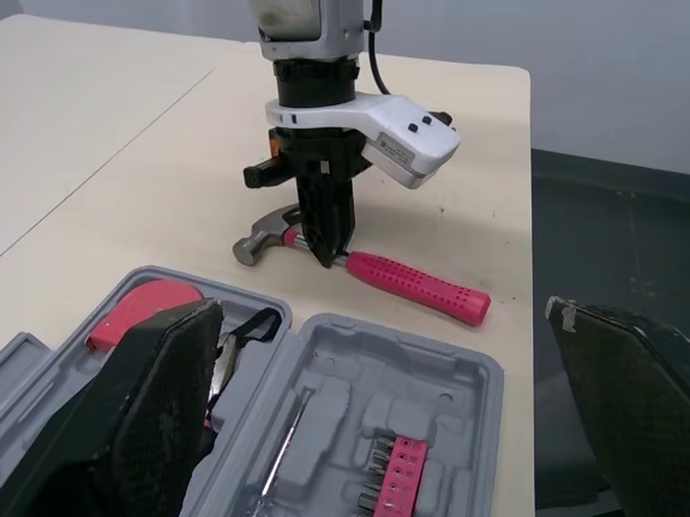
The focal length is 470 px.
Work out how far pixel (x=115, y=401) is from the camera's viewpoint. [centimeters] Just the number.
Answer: 6.1
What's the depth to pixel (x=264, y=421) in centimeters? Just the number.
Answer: 23.8
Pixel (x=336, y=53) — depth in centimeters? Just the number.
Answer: 25.3
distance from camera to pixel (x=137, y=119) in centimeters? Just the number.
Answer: 50.4
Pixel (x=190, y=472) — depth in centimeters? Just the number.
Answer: 8.0
